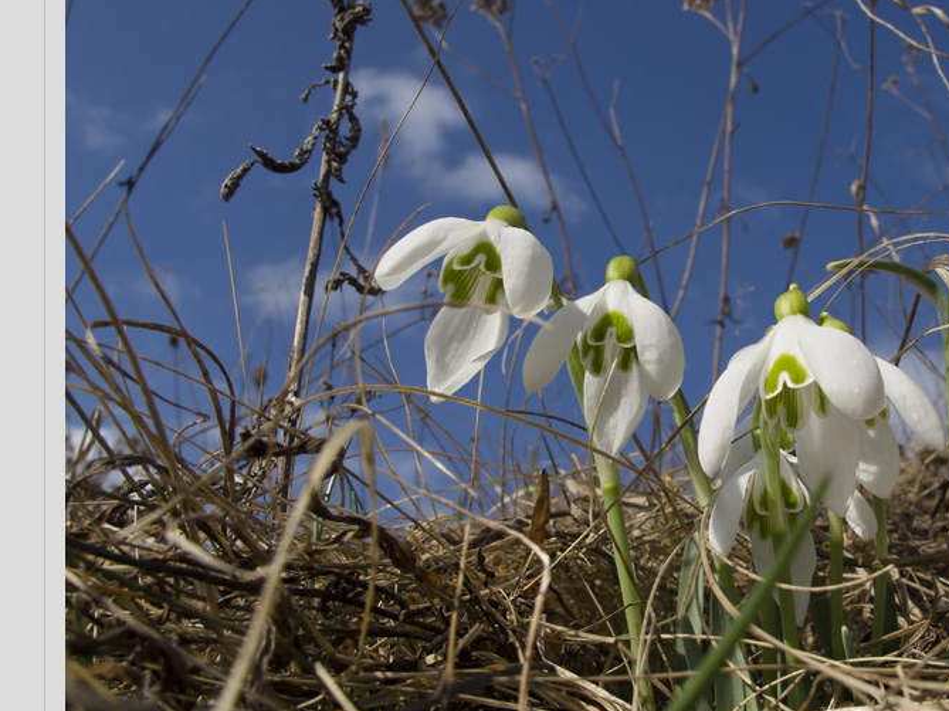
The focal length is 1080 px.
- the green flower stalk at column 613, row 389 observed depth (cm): 15.9
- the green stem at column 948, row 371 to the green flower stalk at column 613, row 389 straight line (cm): 5.2
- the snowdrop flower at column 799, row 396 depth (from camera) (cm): 14.3
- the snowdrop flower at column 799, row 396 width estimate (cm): 2.8
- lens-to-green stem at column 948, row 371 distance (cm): 16.7
